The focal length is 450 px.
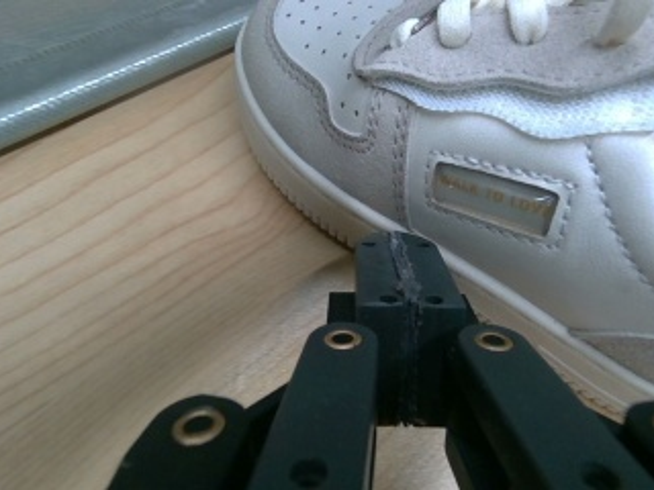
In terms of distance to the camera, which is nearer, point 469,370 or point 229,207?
point 469,370

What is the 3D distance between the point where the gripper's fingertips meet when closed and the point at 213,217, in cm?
5.1

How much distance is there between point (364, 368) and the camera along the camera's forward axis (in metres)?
0.064

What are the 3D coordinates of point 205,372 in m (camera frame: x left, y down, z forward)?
(0.028, 0.030, 0.105)

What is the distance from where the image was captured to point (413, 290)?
3.08 inches

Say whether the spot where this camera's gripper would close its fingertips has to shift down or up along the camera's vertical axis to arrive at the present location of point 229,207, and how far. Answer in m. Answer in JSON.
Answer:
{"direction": "up", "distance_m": 0.018}

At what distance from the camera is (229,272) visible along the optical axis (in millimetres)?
117

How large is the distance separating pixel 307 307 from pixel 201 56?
3.72 inches

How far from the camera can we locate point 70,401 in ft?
0.326

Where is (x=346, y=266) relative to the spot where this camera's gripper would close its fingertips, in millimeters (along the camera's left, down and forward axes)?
(10, -2, 5)

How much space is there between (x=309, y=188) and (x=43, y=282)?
2.71 inches

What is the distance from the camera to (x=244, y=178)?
0.435 feet

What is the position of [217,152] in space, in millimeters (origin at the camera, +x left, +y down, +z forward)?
(33, -28, 136)

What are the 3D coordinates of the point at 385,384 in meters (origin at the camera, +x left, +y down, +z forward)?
(-0.010, 0.024, 0.077)

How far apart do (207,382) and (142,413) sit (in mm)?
15

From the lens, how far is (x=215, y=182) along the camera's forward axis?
131mm

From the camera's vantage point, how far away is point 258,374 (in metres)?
0.105

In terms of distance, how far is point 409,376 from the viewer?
77 millimetres

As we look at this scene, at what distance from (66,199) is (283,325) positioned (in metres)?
0.069

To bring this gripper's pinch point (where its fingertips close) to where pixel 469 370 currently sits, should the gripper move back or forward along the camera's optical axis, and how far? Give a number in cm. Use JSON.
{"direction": "back", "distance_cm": 4.8}

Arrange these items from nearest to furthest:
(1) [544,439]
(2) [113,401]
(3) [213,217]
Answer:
(1) [544,439] → (2) [113,401] → (3) [213,217]

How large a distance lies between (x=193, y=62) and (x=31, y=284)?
85mm

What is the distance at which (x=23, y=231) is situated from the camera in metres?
0.118

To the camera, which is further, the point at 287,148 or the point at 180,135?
the point at 180,135

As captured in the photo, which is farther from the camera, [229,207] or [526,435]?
[229,207]

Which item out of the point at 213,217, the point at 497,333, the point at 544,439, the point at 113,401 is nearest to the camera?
the point at 544,439
